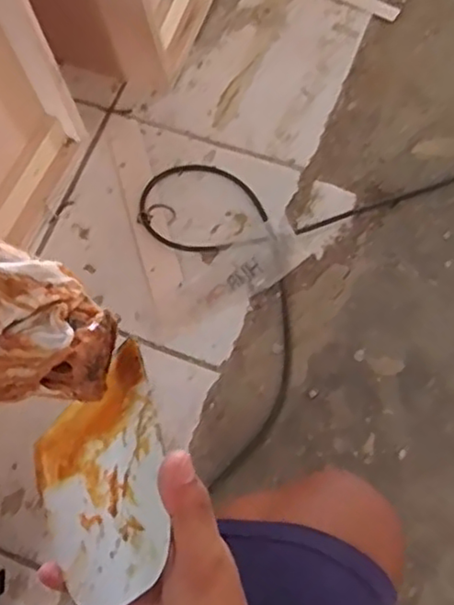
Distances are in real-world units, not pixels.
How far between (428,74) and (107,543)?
84.2 cm

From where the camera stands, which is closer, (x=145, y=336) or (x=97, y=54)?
(x=145, y=336)

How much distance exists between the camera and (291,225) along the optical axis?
88.4 cm

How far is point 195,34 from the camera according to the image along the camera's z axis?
0.984m

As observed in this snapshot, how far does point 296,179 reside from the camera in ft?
2.959

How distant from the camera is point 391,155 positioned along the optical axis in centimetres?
90.6

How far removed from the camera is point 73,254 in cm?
88.2

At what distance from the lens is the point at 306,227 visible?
2.893 ft

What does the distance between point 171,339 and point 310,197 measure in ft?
0.892

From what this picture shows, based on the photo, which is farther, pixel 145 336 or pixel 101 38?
pixel 101 38

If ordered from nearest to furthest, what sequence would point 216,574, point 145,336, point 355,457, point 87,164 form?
1. point 216,574
2. point 355,457
3. point 145,336
4. point 87,164

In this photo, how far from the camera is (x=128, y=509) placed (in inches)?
12.80

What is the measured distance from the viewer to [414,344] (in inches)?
31.63

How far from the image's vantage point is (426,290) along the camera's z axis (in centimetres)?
83.2

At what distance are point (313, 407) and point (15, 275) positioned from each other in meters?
0.546

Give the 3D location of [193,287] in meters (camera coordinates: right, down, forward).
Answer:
(-0.044, -0.018, 0.849)

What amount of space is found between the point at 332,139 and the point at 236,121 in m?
0.138

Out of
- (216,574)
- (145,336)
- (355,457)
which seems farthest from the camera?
(145,336)

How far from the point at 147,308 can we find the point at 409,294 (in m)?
0.339

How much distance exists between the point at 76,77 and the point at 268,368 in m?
0.525

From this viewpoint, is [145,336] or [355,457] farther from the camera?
[145,336]

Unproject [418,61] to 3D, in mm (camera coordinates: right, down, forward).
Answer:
(276, -346, 962)

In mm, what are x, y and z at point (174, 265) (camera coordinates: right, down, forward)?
(-70, -47, 861)
